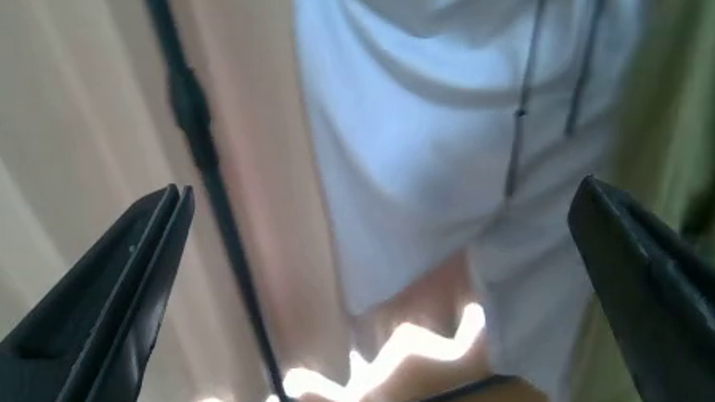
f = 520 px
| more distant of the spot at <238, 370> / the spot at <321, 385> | the spot at <321, 385> |
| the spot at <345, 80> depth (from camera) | 0.599 meters |
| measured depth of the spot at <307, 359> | 1.133 meters |
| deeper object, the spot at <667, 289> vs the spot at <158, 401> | the spot at <158, 401> |
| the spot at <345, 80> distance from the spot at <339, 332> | 0.589 meters |
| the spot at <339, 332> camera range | 1.033 meters |
